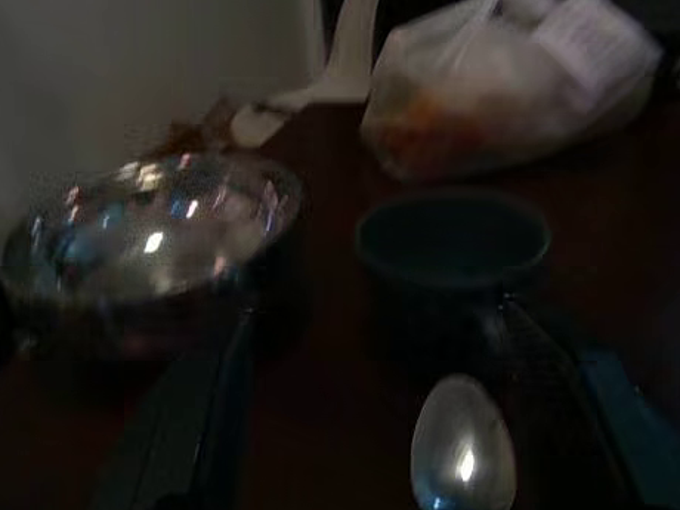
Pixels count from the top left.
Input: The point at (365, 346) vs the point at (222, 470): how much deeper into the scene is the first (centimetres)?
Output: Just about 24.6 centimeters.
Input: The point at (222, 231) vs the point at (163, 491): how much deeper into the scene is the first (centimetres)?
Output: Just about 29.1 centimeters.
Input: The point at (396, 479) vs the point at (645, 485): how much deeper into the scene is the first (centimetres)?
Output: Just about 17.8 centimeters.
